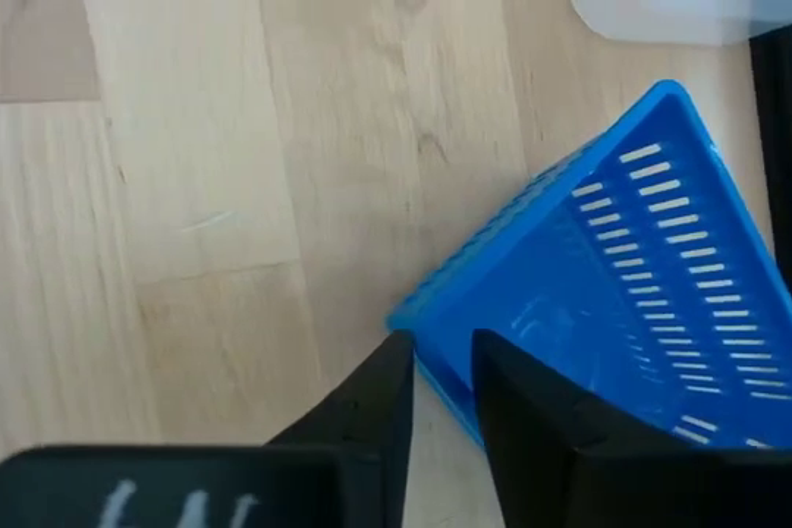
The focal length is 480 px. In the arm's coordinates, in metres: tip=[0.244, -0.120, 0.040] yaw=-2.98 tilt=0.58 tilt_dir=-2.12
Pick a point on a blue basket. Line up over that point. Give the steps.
Blue basket: at (616, 272)
Spot straight below the gripper: (369, 332)
Gap right in the image ≈ 0.101 m
Gap up in the image ≈ 0.022 m
Image right, in the arm's axes = (cos(yaw), sin(yaw)) = (cos(-2.98), sin(-2.98)) = (-0.987, -0.161)
Image up, in the arm's axes = (-sin(yaw), cos(yaw)) = (0.161, -0.987)
Move = gap right × image right + gap up × image up = 0.101 × (-0.987, -0.161) + 0.022 × (0.161, -0.987) = (-0.096, -0.038) m
Target = tip + move = (0.244, -0.120) + (-0.096, -0.038) = (0.148, -0.158) m
Distance to move = √((-0.096)² + (-0.038)²) = 0.103 m
Already lined up (within 0.02 m)? 0.103 ≥ 0.02, so no
